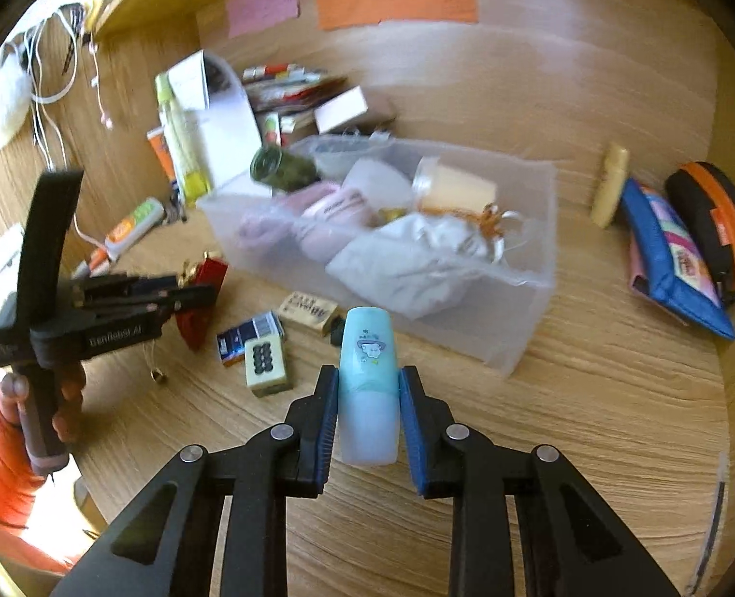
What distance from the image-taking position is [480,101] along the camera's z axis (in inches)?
10.96

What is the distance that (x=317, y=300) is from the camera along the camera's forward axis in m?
0.207

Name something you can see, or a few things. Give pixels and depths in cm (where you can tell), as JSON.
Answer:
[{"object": "bin", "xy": [530, 291], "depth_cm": 11.2}, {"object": "blue pencil case", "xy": [670, 266]}, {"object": "tile", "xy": [267, 365], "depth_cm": 16.5}, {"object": "pouch", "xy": [196, 326], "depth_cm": 19.7}, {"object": "pale blue tube", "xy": [369, 382], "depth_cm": 11.0}]

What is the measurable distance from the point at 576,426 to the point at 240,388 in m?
0.208

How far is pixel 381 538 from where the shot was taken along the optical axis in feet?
0.353

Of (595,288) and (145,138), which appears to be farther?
(145,138)

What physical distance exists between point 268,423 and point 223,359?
0.058 meters

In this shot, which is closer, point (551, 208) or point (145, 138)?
point (551, 208)

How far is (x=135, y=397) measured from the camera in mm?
167

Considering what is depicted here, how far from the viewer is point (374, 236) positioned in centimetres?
14.2

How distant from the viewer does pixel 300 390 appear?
6.69 inches

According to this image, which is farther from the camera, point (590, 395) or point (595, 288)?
point (595, 288)

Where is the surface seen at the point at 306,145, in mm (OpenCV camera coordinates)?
(-69, -172, 300)

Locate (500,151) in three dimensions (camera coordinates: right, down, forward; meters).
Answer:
(0.164, -0.181, 0.311)

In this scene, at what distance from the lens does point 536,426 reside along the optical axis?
0.451 ft

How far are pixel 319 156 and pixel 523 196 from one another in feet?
0.732

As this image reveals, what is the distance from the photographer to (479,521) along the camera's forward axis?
0.044 meters

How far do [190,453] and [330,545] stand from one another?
0.094m
